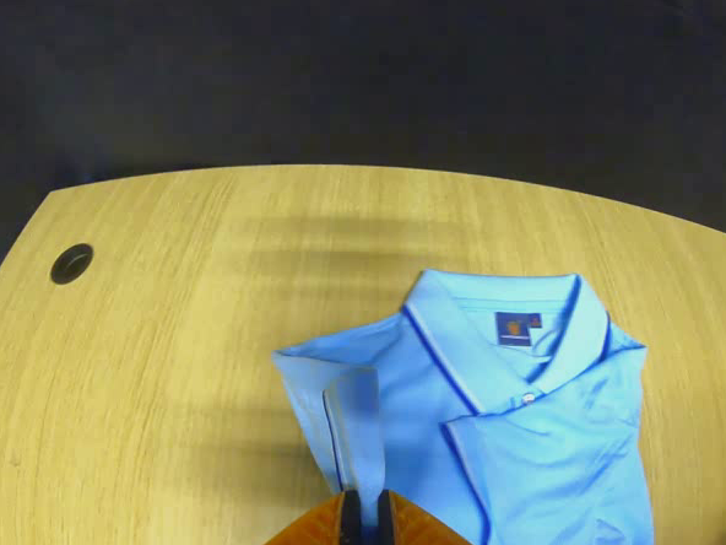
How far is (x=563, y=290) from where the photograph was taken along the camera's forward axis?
1.002 ft

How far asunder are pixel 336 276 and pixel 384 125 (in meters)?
0.165

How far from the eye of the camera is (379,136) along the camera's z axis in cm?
35.4

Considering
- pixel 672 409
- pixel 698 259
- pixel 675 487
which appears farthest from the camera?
pixel 698 259

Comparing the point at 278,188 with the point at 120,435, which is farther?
the point at 278,188

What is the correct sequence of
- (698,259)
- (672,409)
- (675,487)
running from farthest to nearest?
1. (698,259)
2. (672,409)
3. (675,487)

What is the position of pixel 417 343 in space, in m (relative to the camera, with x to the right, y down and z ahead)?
(0.040, 0.058, 0.280)

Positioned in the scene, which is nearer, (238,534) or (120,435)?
(238,534)

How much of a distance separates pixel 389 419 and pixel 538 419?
10.6cm

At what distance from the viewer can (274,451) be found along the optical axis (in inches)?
9.24

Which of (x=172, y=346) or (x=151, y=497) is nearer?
(x=151, y=497)

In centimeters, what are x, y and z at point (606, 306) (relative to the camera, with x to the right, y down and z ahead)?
(21.7, 2.4, 30.3)

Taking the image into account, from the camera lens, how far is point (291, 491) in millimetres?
216

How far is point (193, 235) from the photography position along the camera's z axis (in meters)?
0.369

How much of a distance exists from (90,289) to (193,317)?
0.459 feet

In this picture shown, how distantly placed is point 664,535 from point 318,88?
50.4 cm

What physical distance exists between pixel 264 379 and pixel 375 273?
0.446ft

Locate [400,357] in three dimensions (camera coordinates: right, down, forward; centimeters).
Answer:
(2.7, 6.9, 27.4)

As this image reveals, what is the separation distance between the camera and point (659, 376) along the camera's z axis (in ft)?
0.850

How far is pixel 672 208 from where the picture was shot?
0.370 meters

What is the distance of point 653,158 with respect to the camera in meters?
0.313

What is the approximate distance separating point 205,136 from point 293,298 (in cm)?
21.4

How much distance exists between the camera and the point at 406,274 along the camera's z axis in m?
0.332
